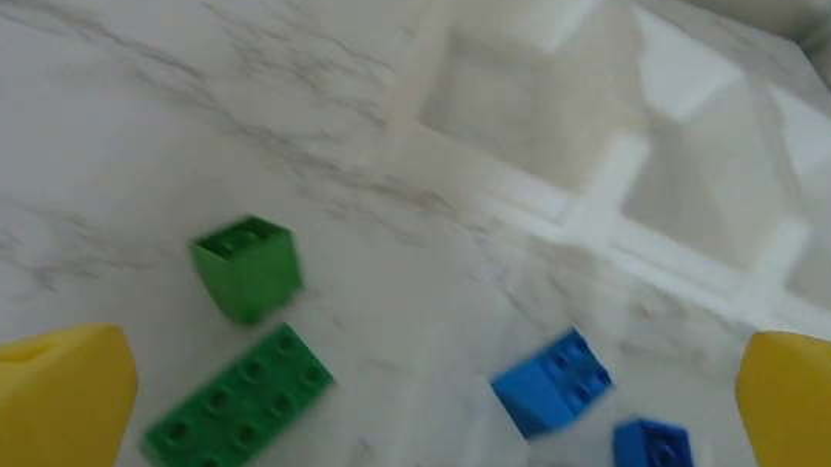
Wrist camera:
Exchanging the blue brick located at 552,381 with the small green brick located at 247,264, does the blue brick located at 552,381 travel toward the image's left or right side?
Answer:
Left
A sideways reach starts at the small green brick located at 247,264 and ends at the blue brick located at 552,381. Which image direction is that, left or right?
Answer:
Right
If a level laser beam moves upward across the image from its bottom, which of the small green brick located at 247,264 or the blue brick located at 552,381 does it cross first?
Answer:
The blue brick
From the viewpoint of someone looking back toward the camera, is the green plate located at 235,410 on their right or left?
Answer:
Right
